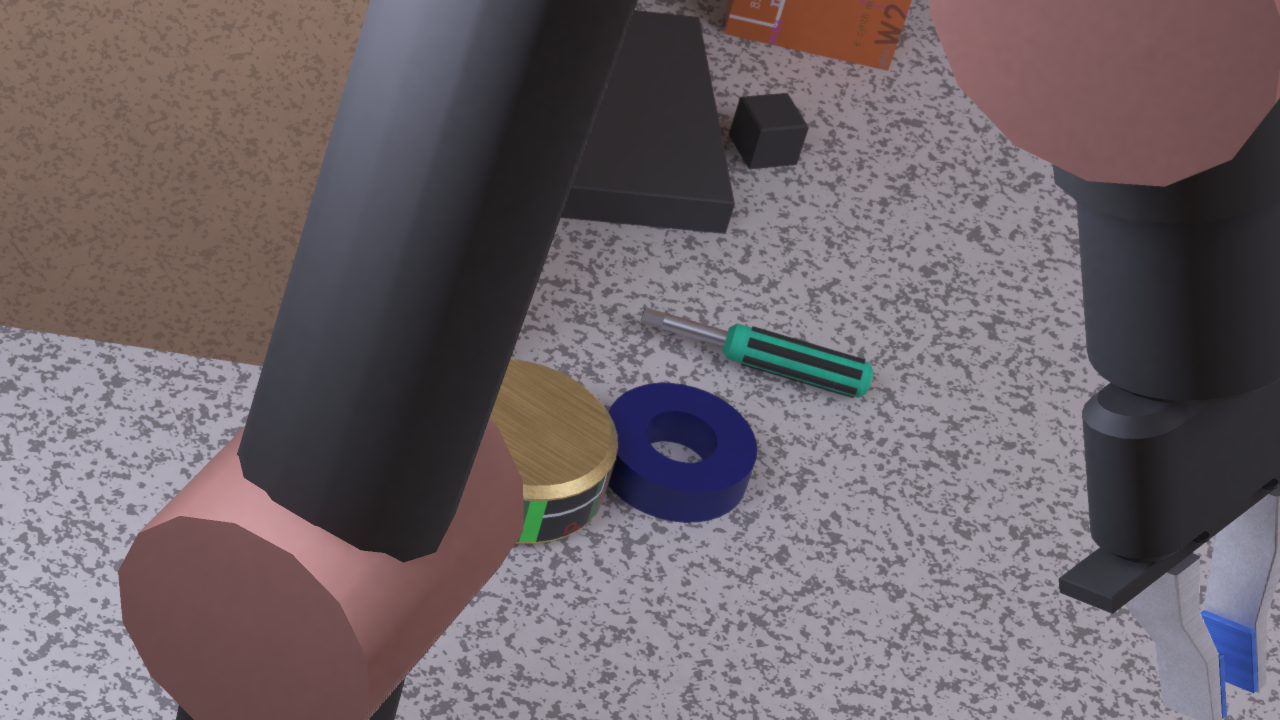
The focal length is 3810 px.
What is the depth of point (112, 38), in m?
1.54
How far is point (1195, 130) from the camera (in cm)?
100.3
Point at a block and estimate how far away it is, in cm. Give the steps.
Pixel: (768, 130)
Opposite edges: (728, 134), (808, 127)
Apparent size = √((808 − 728)² + (134 − 127)²) = 80 px
Physical size ≈ 4.1 cm
Distance from the camera = focal length × physical size / apparent size = 3810 × 4.1 / 80 = 195.3 cm
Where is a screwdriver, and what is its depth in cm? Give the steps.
Pixel: (776, 354)
Opposite edges: (642, 314), (870, 382)
Apparent size = √((870 − 642)² + (382 − 314)²) = 238 px
Physical size ≈ 10.8 cm
Distance from the camera = focal length × physical size / apparent size = 3810 × 10.8 / 238 = 172.9 cm
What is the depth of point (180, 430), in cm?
162.3
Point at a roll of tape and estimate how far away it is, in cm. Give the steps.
Pixel: (691, 429)
Opposite edges: (617, 453), (756, 453)
Apparent size = 756 − 617 = 139 px
Physical size ≈ 6.3 cm
Distance from the camera = focal length × physical size / apparent size = 3810 × 6.3 / 139 = 172.7 cm
